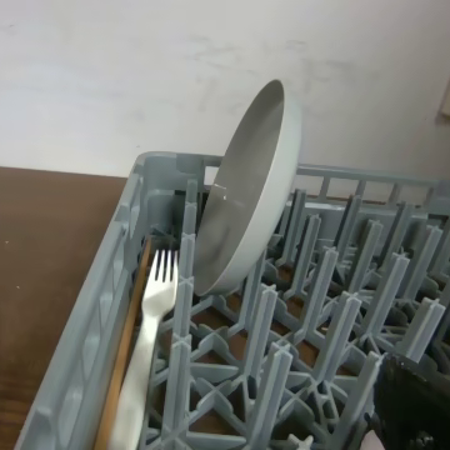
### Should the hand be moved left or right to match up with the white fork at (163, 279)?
left

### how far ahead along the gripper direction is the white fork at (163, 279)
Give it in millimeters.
197mm

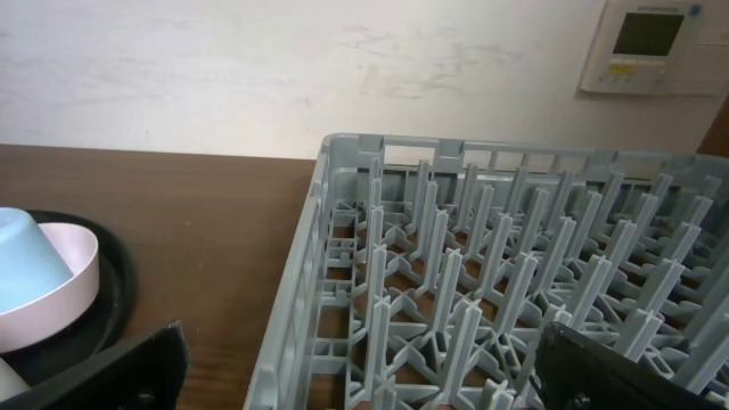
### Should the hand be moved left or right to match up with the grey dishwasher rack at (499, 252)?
right

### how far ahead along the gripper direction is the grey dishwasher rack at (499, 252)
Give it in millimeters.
216mm

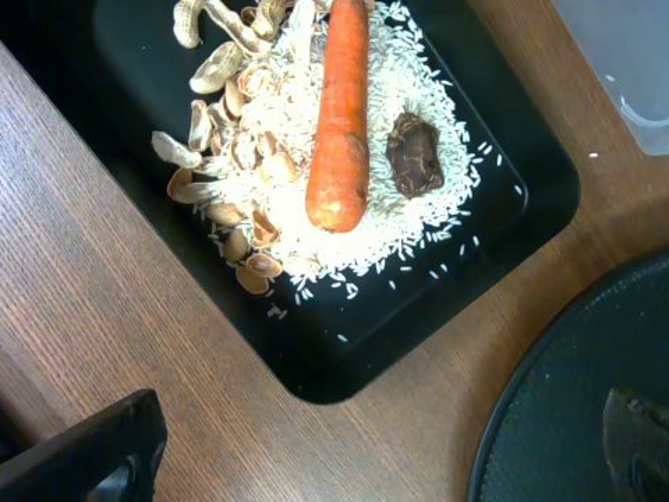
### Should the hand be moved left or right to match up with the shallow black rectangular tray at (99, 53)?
left

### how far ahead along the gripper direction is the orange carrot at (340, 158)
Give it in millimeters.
152mm

